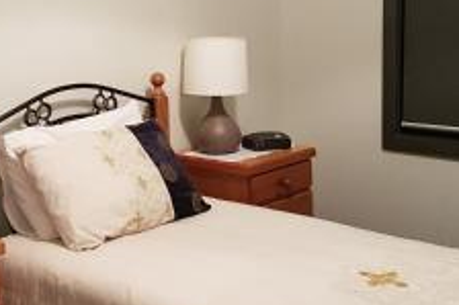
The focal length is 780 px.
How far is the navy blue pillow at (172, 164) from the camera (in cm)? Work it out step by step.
Edge pixels: (146, 119), (194, 215)
Real size ≈ 37.1 cm
Apparent size = sqrt((194 - 146)^2 + (215 - 119)^2) = 107 px
Distance = focal length * real size / apparent size = 780 * 37.1 / 107 = 270.4 cm
